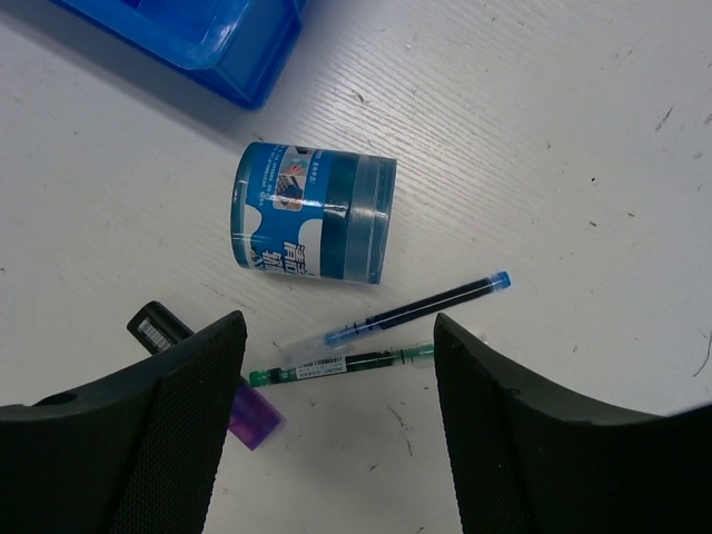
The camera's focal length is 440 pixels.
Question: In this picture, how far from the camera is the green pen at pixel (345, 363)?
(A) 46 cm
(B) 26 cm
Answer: B

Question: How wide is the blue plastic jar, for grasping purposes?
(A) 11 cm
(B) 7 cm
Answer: B

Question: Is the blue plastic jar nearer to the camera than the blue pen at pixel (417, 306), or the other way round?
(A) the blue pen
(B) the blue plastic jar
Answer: B

